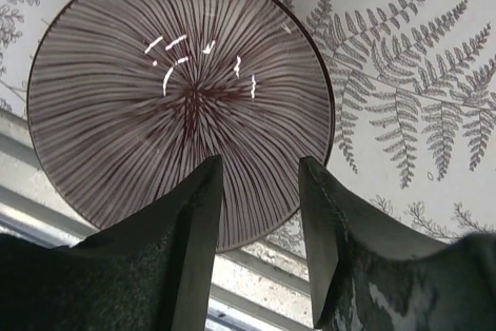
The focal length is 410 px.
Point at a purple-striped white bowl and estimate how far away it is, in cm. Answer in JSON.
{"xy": [173, 65], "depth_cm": 18.4}
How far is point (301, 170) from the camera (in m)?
0.138
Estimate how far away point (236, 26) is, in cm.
16.9
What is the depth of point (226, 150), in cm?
19.6
